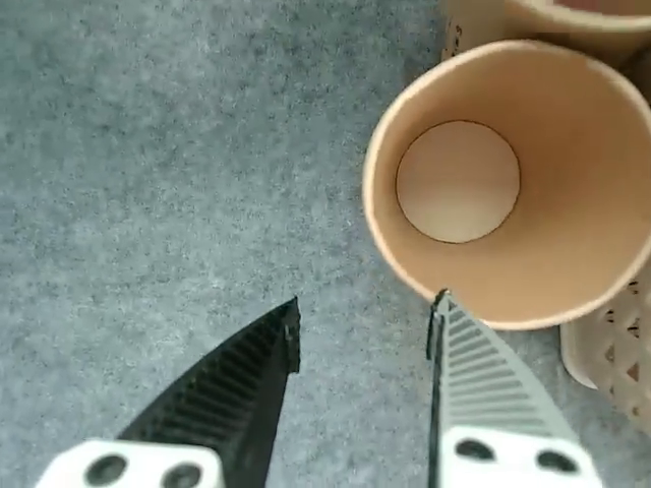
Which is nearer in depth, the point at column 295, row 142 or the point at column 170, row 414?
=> point at column 170, row 414
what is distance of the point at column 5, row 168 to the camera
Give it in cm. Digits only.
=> 16.4
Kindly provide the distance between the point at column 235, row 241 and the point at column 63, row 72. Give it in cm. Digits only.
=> 8.0
